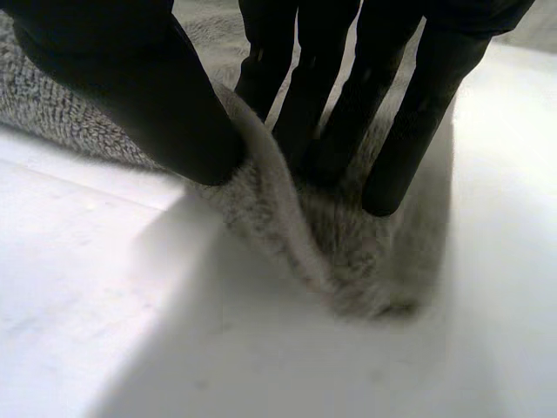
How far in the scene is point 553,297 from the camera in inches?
4.47

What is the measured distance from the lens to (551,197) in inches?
6.36

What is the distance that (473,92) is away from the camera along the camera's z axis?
273 mm

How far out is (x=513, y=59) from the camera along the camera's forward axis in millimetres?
413

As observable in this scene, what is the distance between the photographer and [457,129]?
20.9 centimetres

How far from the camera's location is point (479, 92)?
276mm
